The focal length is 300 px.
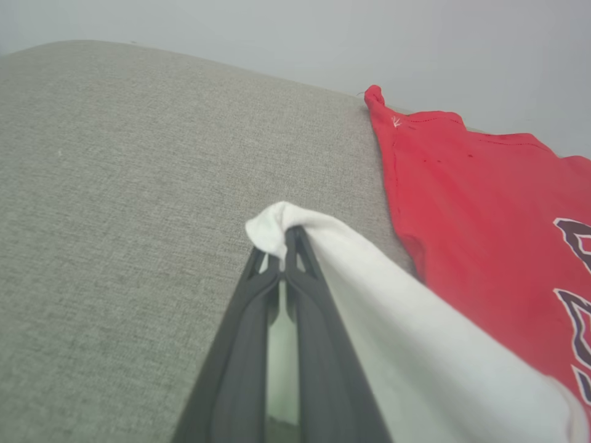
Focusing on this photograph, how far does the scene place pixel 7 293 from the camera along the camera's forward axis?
0.127 m

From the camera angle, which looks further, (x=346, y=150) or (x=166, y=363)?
(x=346, y=150)

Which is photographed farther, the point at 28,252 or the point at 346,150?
the point at 346,150

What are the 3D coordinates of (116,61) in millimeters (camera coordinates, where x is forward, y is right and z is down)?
(309, -193, -173)

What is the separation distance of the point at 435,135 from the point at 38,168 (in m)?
0.326

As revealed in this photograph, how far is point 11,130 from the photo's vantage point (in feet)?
0.647

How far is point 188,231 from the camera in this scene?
0.539 ft

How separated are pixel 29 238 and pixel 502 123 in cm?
69.3

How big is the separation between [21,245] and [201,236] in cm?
8.6

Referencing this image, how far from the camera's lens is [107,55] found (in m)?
0.322

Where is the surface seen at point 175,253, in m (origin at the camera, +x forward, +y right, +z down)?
(0.154, -0.061, 0.016)

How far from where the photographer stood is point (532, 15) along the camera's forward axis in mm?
433

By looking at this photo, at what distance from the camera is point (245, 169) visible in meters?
0.208

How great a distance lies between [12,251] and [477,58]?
24.93 inches

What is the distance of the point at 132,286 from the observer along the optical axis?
139 mm

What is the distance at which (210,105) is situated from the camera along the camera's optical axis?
26.6 cm

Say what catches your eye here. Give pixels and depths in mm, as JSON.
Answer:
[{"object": "pale wall", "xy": [330, 43], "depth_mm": 500}]

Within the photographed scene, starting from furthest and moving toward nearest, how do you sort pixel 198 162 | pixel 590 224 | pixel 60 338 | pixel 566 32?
pixel 566 32, pixel 590 224, pixel 198 162, pixel 60 338
